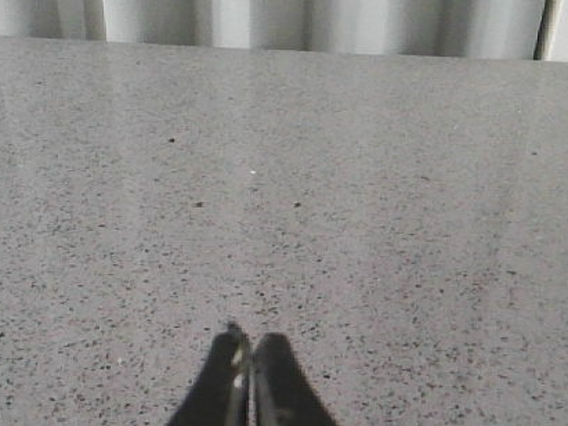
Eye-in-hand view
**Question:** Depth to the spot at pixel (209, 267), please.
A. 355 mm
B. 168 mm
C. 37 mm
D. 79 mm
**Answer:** A.

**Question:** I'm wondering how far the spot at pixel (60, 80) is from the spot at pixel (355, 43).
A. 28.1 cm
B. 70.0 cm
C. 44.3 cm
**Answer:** A.

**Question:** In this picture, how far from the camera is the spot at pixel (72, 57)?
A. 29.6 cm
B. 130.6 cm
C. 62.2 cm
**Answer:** C.

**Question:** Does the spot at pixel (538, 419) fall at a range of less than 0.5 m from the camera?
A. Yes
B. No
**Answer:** A.

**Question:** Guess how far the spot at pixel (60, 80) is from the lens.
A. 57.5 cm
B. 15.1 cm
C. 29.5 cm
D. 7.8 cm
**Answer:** A.

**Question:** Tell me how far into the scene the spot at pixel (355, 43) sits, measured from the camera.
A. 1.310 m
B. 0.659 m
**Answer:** B.

